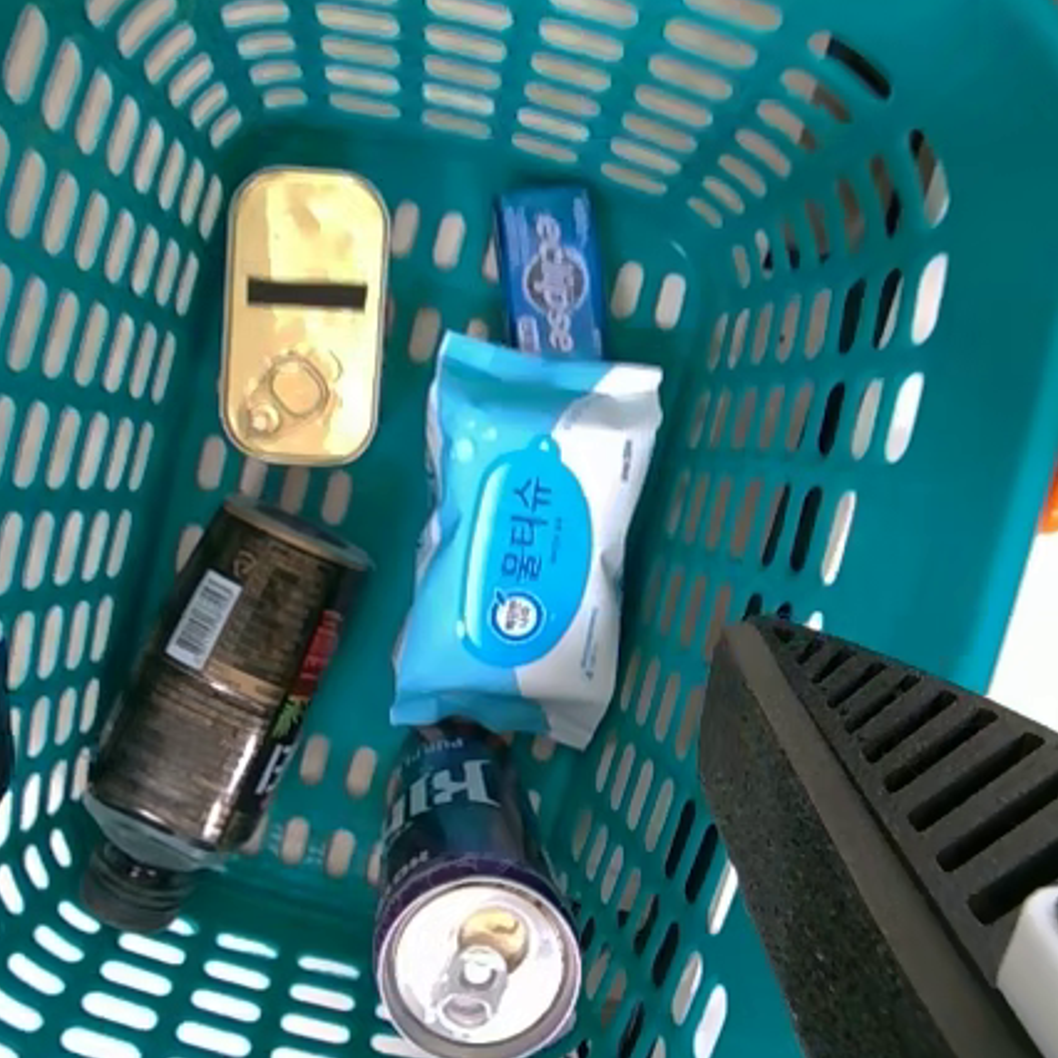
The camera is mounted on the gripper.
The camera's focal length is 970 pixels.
true width of the blue-and-white wet-tissue packet:
7.2 cm
true width of the dark bottle:
6.1 cm
larger by longest dimension, the blue-and-white wet-tissue packet vs the dark bottle:
The dark bottle
range to the blue-and-white wet-tissue packet:
34.1 cm
the dark bottle distance from viewpoint:
33.5 cm
